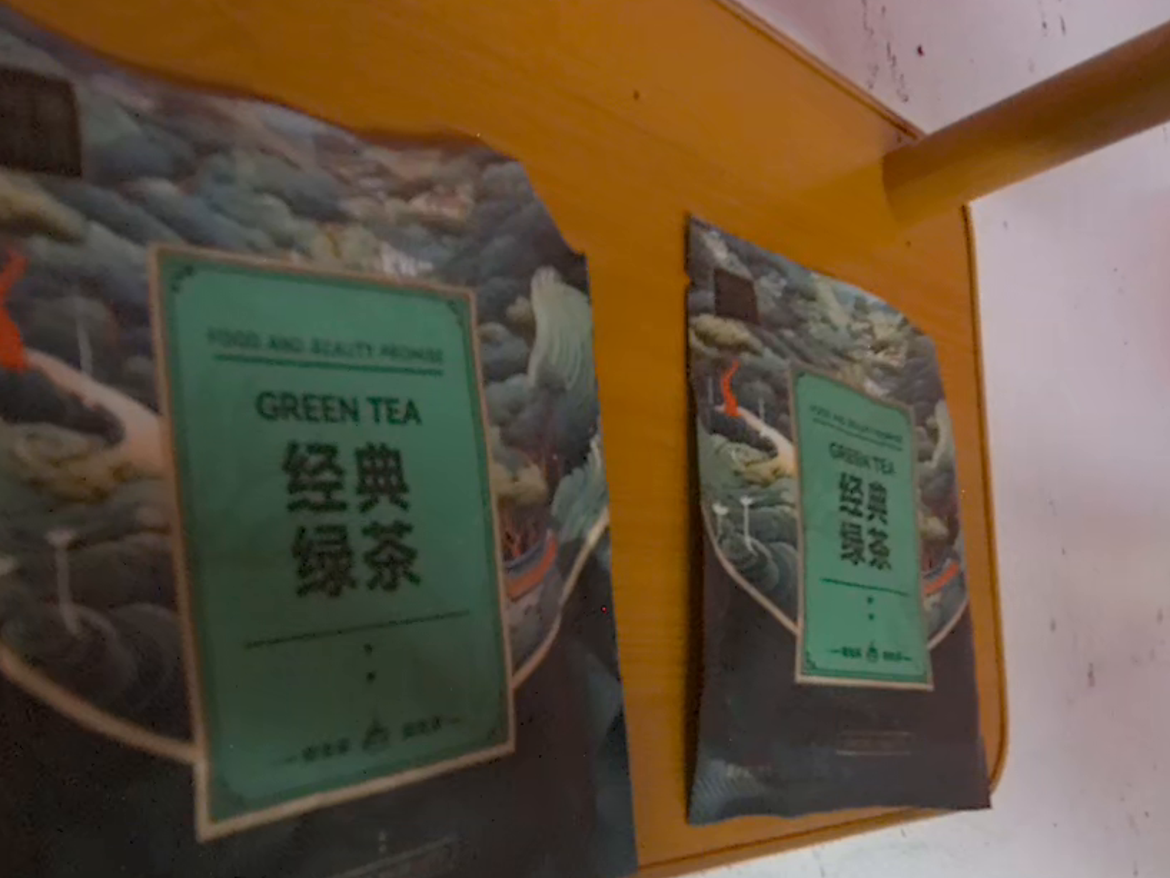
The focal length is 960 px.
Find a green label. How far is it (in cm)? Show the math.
Location: (318, 373)
Edges: (313, 271), (359, 792)
Size in pixels = √((359 - 313)² + (792 - 271)²) = 523 px
Actual size ≈ 5.1 cm
Distance from the camera = focal length · actual size / size in pixels = 960 · 5.1 / 523 = 9.4 cm
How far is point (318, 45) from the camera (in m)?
0.11
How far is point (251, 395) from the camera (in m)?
0.09
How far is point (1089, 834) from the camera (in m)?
0.26
